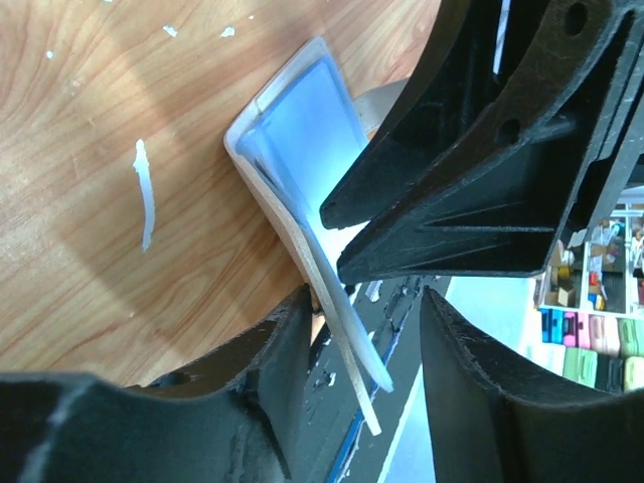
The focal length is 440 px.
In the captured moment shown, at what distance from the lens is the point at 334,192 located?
183 millimetres

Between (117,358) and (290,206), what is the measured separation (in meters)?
0.082

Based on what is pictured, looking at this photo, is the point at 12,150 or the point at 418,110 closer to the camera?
the point at 12,150

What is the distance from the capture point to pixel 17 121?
11.4 centimetres

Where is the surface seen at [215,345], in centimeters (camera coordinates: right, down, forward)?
(-3.9, 3.9, 16.8)

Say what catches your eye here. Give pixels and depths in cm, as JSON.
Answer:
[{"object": "card holder", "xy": [304, 131], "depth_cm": 19.9}]

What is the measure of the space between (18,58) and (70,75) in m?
0.012

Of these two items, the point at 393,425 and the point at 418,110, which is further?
the point at 393,425

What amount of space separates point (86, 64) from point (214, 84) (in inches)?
1.80

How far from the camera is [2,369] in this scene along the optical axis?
113 mm

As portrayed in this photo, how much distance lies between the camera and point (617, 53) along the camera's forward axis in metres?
0.102

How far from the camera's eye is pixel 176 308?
0.504 ft

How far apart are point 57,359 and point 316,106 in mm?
142

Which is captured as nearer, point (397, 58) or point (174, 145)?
point (174, 145)

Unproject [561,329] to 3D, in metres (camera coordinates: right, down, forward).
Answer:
(2.219, 0.816, 3.780)

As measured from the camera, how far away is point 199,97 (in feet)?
0.519

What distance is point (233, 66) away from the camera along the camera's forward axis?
0.171m

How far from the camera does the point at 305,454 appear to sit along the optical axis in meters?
0.088
